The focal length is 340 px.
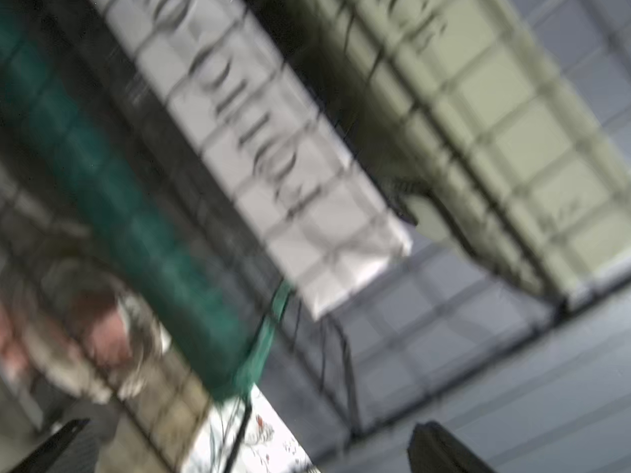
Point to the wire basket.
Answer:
(336,367)

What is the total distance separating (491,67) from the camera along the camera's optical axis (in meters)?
0.11

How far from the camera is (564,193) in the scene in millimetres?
116

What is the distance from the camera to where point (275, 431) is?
34.1 centimetres

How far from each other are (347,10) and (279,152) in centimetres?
4.7

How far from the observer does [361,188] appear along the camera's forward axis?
0.12 m

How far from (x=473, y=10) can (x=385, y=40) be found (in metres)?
0.03

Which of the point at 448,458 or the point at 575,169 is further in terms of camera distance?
the point at 575,169

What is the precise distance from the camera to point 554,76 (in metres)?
0.12

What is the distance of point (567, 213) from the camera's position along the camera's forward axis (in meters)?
0.12

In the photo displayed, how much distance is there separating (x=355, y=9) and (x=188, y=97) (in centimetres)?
6.3

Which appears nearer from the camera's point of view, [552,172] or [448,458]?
[448,458]

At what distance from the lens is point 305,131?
123mm

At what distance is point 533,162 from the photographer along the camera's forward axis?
0.12 metres

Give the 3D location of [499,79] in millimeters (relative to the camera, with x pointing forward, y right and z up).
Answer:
(114, 54, 44)

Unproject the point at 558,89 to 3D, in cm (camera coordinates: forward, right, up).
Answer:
(11.4, 6.9, 4.0)

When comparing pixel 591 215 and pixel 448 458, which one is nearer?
pixel 448 458
